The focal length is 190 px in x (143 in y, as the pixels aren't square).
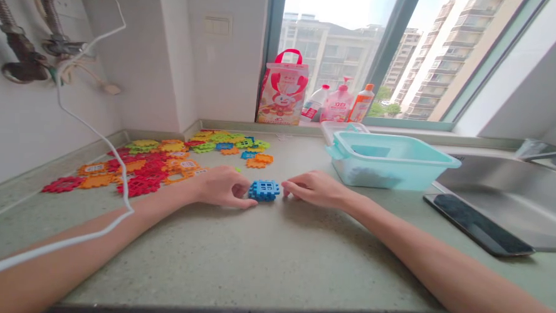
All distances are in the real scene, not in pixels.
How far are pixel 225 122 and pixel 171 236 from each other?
536 mm

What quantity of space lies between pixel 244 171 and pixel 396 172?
34.9cm

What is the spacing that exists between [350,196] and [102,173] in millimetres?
532

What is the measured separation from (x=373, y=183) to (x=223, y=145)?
432mm

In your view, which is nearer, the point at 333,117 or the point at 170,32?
the point at 170,32

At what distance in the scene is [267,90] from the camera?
0.65m

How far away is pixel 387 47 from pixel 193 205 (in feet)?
2.96

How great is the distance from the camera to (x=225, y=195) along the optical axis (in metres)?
0.36

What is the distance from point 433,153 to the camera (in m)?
0.49

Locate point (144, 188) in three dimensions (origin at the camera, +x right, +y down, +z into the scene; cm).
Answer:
(-27.2, 8.6, 39.6)

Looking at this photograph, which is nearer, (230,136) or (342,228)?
(342,228)

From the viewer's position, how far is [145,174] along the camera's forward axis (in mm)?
432

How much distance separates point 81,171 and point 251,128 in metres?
0.50

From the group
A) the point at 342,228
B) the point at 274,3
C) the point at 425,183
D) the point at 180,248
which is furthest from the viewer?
the point at 274,3

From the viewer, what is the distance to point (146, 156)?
0.50m

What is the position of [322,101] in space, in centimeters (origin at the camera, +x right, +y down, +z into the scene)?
(18.3, -29.8, 76.6)

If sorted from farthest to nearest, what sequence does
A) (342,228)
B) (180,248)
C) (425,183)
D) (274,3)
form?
1. (274,3)
2. (425,183)
3. (342,228)
4. (180,248)

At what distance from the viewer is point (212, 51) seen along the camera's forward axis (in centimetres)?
54.7

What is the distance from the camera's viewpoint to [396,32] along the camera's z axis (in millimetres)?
630

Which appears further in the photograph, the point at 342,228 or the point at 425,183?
the point at 425,183

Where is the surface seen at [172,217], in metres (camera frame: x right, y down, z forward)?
(-0.182, 0.138, 0.348)

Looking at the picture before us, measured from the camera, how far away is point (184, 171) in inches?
18.24

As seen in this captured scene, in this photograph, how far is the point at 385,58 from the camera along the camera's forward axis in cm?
69.0
